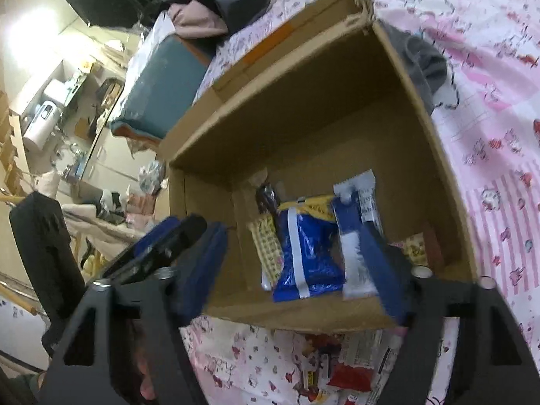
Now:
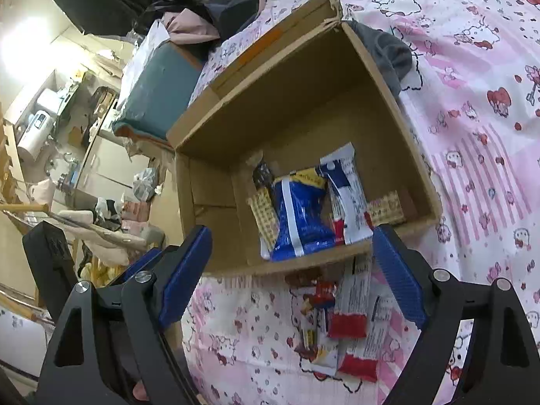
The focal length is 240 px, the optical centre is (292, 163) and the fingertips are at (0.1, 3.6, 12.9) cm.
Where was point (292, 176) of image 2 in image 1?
[301, 205]
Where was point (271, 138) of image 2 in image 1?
[278, 154]
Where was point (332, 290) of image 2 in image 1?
[338, 337]
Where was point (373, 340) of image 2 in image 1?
[377, 391]
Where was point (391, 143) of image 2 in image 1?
[421, 175]
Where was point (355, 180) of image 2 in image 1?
[374, 218]
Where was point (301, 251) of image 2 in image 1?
[306, 292]
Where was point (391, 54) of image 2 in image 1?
[423, 62]
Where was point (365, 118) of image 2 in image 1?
[390, 141]
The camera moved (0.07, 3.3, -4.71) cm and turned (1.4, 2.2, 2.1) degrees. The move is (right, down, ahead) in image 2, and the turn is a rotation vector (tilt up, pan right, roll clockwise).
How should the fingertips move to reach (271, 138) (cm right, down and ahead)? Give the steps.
Match in image 1: (278, 154)
Lens distortion: small
With the camera's turn undone = (278, 154) rotated by (-1.4, -2.2, -2.1) degrees = (269, 161)
Parallax in y = 161 - 138 = 23 px
Pixels from centre = 161 - 163 = -2 px
Depth = (focal length * move down - pixels from centre * move ahead) / parallax = (240 * 3.3 - (-2) * (-4.71)) / 23 = (792 - 9.42) / 23 = 782.58 / 23 = 34.0 cm
Right of the camera = (x - centre x) * depth / focal length = (271 - 292) * 34.0 / 240 = -3.0 cm
Down from the camera = (y - centre y) * depth / focal length = (138 - 163) * 34.0 / 240 = -3.5 cm
From the fingertips = (right, down, depth) - fingertips = (-3.0, -3.5, 34.0) - (0.1, 3.6, 12.9) = (-3.1, -7.1, 21.1) cm
Is that point where the fingertips would close? no
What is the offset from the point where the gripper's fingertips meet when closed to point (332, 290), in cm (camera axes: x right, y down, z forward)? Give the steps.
Match in image 1: (338, 337)
Lens distortion: too large to triangulate
Depth ~ 22.6 cm
Right of the camera ~ 4.3 cm
Down from the camera ~ 13.4 cm
From the fingertips = (right, down, depth) - fingertips = (4.3, 13.4, 22.6) - (0.1, 3.6, 12.9) = (4.2, 9.8, 9.7) cm
Is that point where the fingertips would close? no
